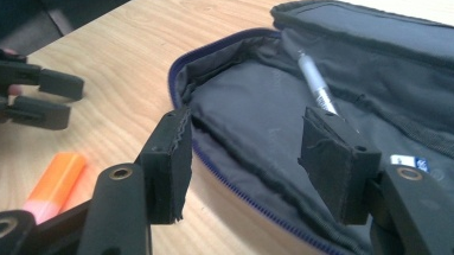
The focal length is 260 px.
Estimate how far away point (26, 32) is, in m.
0.934
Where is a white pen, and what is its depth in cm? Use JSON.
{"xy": [315, 82], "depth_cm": 19.5}
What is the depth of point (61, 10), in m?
0.967
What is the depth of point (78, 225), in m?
0.062
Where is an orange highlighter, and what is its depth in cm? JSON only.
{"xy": [48, 198], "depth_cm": 17.8}
